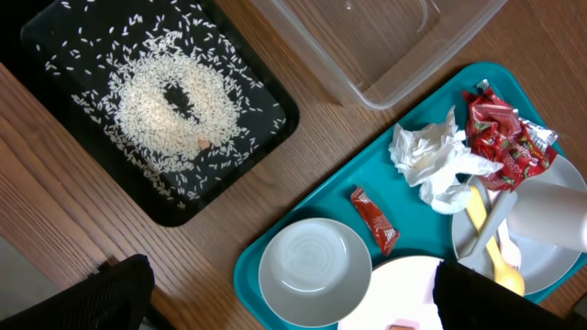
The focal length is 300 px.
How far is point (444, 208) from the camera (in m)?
0.329
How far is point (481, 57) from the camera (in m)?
0.357
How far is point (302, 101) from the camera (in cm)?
34.1
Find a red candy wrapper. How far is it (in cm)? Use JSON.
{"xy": [386, 234], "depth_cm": 34.8}
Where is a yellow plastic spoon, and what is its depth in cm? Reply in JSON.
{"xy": [508, 276], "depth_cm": 36.0}
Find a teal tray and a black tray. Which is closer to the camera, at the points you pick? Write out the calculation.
Teal tray: at (370, 172), depth ≈ 35.5 cm
Black tray: at (51, 27), depth ≈ 30.5 cm
Depths: 30.5 < 35.5
Closer to the camera: black tray
